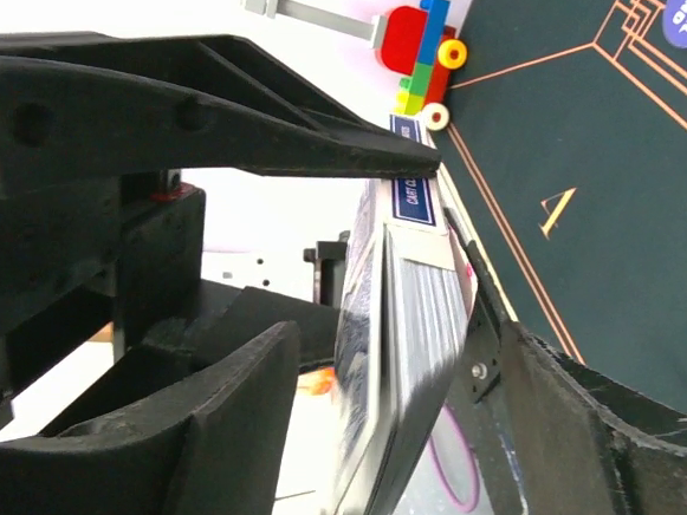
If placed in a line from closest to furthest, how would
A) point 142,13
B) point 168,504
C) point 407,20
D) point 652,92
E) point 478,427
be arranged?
1. point 168,504
2. point 652,92
3. point 478,427
4. point 407,20
5. point 142,13

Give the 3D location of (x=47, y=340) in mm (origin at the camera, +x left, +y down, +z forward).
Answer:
(85, 24, 158)

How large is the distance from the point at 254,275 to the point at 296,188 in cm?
33.5

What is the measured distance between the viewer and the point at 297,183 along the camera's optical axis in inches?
28.70

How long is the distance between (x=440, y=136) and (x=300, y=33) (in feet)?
0.639

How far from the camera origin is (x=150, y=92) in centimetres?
10.9

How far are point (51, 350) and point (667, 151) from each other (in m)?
0.302

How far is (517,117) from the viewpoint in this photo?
420 millimetres

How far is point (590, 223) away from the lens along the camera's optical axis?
0.326m

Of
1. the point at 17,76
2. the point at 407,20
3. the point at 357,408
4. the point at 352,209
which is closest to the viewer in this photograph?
the point at 17,76

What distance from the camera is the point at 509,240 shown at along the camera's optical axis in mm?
420

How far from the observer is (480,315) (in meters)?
0.439

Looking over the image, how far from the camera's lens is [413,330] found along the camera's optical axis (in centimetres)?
10.2

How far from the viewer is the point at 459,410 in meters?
0.470

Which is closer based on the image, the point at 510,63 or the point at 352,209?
the point at 510,63

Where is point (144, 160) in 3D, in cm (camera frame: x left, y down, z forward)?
(4.2, -2.1, 11.6)

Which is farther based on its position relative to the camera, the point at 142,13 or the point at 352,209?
the point at 352,209

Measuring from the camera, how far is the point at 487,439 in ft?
1.371

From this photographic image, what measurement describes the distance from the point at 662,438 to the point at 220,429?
2.55 inches

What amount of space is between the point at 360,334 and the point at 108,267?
0.082 m

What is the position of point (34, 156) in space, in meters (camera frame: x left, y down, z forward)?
(0.054, -0.018, 0.097)

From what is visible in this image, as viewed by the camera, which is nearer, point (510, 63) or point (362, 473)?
point (362, 473)

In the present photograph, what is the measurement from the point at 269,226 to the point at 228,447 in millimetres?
691
